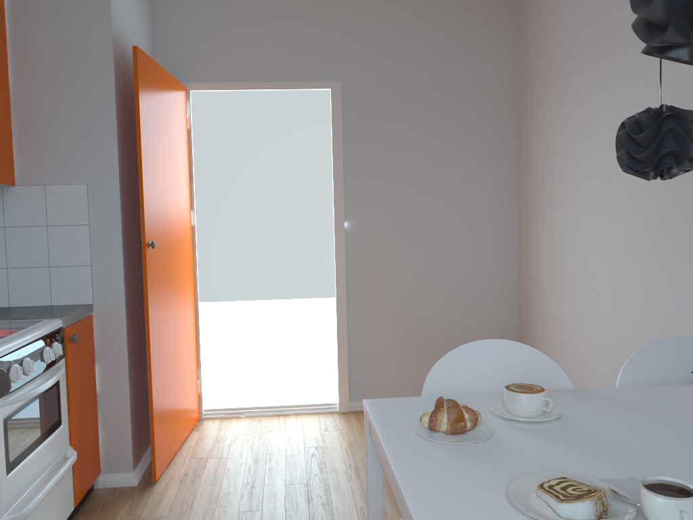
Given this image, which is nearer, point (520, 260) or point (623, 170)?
point (623, 170)

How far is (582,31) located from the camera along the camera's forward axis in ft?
9.66

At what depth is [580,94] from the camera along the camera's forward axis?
2985 millimetres

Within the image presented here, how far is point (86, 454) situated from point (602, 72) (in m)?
2.89

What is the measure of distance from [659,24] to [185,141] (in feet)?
9.27

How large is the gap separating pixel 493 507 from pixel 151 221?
7.43ft

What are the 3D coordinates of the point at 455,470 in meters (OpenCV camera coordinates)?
(0.23, 0.40, 1.10)

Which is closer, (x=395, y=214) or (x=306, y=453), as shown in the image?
(x=306, y=453)

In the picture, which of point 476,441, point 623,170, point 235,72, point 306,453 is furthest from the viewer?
point 235,72

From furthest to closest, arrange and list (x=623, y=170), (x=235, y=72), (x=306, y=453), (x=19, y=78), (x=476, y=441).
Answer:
(x=235, y=72) > (x=306, y=453) > (x=19, y=78) > (x=623, y=170) > (x=476, y=441)

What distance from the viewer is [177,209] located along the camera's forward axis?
3.31 metres

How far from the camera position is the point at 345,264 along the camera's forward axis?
3.73m

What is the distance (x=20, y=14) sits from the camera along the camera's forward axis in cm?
267

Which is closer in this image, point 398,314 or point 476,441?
point 476,441

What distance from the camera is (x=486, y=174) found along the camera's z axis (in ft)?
12.4

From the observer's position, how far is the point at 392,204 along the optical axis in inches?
148

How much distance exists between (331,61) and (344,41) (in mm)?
145

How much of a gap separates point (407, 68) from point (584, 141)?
48.5 inches

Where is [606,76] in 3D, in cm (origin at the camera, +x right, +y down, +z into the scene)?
(127, -81, 274)

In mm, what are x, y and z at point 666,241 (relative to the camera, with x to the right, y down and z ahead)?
(1321, -47, 2341)

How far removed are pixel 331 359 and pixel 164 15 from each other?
6.99 metres

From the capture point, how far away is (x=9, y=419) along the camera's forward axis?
192cm

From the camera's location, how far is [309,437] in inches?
133
